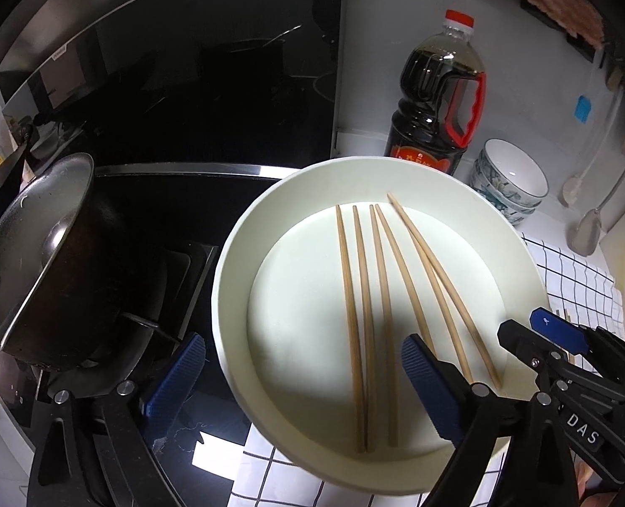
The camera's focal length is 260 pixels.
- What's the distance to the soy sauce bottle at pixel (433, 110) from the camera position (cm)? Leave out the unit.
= 21.9
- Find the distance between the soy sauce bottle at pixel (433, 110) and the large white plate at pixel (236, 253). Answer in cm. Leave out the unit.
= 24.1
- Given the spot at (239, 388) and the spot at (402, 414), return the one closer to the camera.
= spot at (239, 388)
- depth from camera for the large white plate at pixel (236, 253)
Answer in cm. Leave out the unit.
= 18.9
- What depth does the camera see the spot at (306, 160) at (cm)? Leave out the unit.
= 32.6
